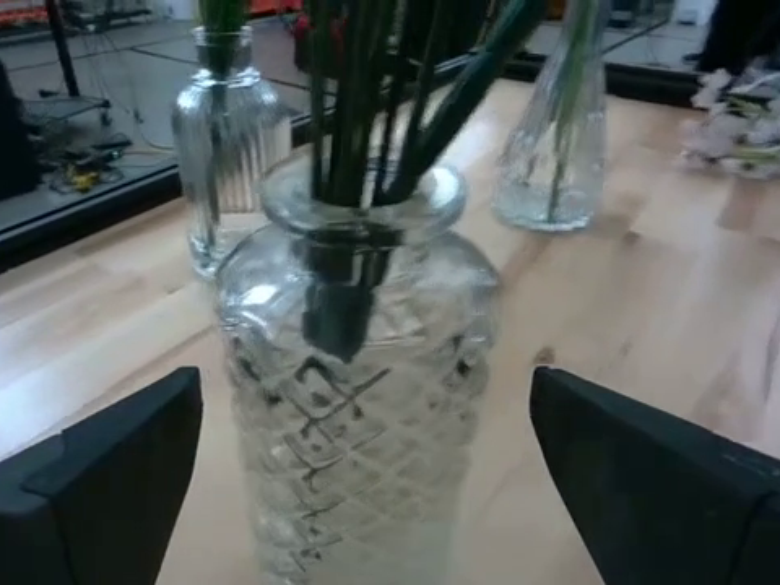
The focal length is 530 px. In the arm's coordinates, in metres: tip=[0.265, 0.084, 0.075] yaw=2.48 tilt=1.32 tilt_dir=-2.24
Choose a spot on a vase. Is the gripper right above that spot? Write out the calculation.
Vase: pixel (358, 374)
Spot straight below the gripper: (370, 389)
Offset right in the picture: about -0.003 m
Offset up in the picture: about -0.009 m (measured in the arm's xy plane; from this camera angle, the point appears above the landing spot)
Picture right, in the arm's axes = (cos(yaw), sin(yaw)) = (cos(2.48), sin(2.48)) = (-0.789, 0.614)
Picture up, in the arm's axes = (-sin(yaw), cos(yaw)) = (-0.614, -0.789)
Move = offset right * picture right + offset up * picture up = -0.003 * (-0.789, 0.614) + (-0.009) * (-0.614, -0.789) = (0.008, 0.005) m
Goal = tip + move = (0.265, 0.084) + (0.008, 0.005) = (0.273, 0.089) m
Distance to move = sqrt(0.008^2 + 0.005^2) = 0.009 m
Lined up (within 0.02 m)? 0.009 < 0.02, so yes
